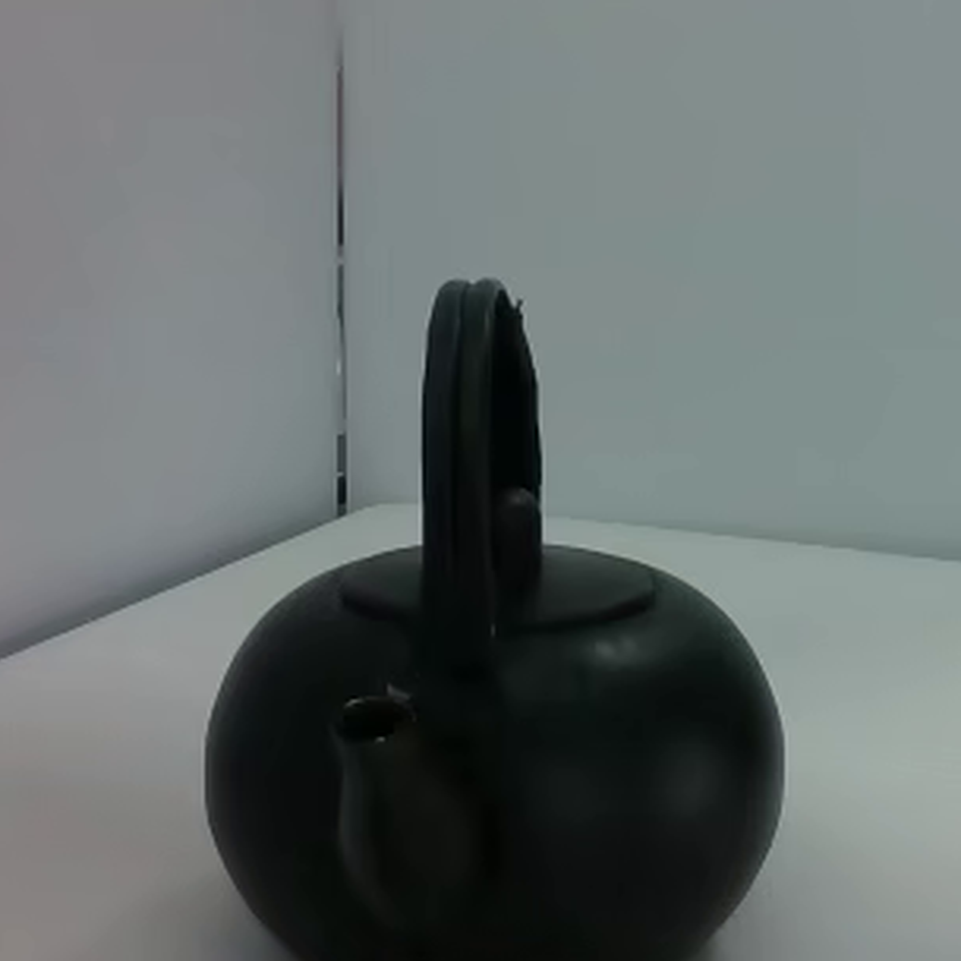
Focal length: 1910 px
Query: How far from the camera would you say the handle is?
[1] 15.2 inches
[2] 3.3 inches
[3] 5.5 inches
[4] 9.1 inches
Result: 1
Query: What's the overall length of the handle?
[1] 6.1 inches
[2] 3.1 inches
[3] 12.0 inches
Result: 2
